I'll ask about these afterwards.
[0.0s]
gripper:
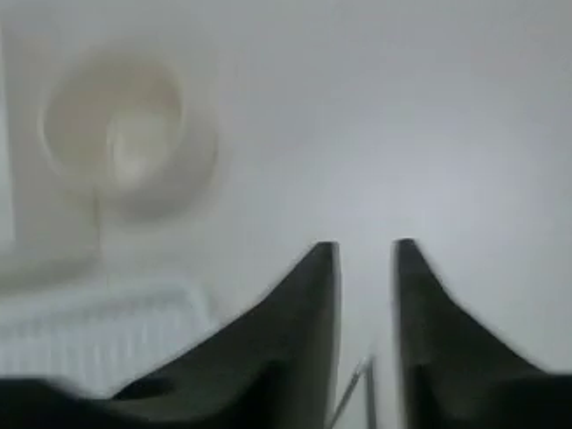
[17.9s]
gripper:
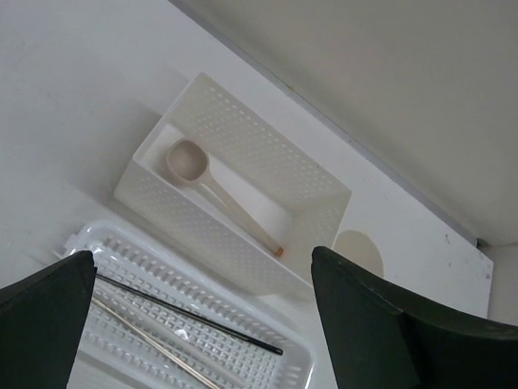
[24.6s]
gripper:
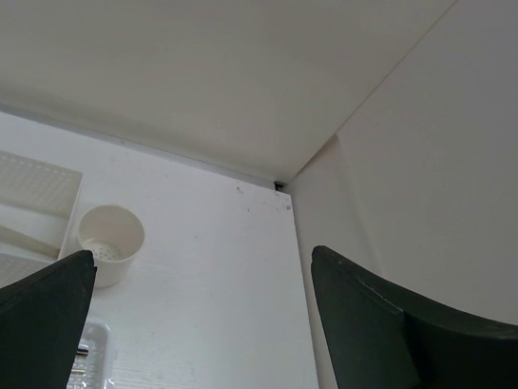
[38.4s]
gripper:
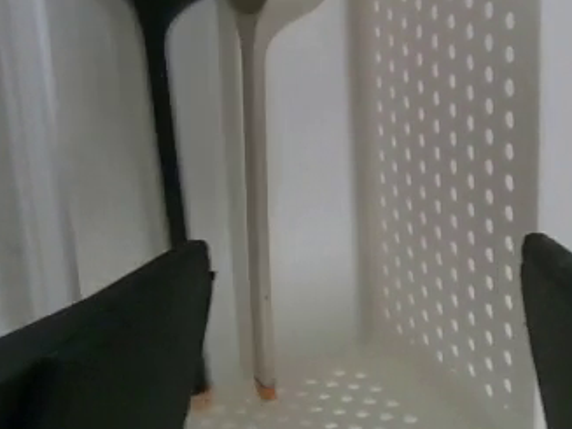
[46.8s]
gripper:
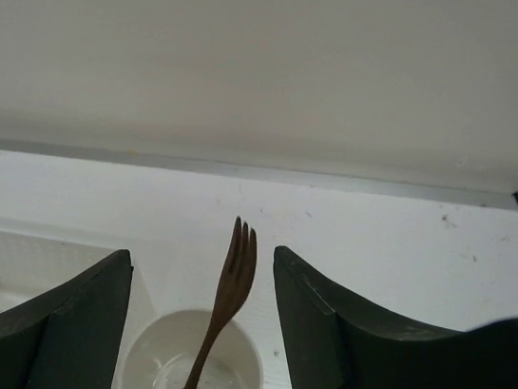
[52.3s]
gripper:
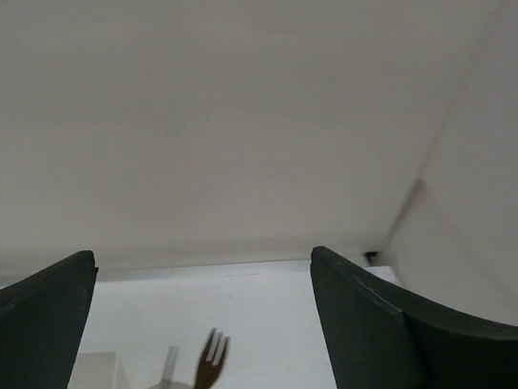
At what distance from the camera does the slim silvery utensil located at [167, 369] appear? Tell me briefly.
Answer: Maybe 41.9 centimetres.
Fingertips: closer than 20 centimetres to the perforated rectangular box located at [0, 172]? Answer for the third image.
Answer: no
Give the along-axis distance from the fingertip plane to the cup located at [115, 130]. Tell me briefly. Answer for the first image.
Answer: Close to 20.4 centimetres.
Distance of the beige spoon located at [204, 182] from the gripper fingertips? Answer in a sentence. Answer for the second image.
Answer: The gap is 28.4 centimetres.
